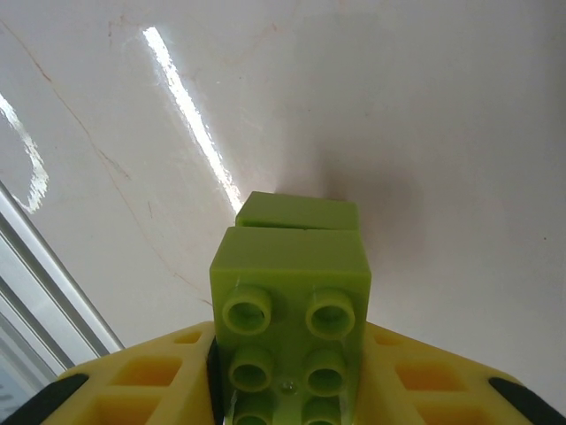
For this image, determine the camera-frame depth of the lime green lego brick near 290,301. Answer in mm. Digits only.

72

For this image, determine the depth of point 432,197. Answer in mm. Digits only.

138

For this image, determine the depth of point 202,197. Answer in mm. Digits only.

153

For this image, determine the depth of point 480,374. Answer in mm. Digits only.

65

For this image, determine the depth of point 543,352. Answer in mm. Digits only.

162

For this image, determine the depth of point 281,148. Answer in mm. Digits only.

138

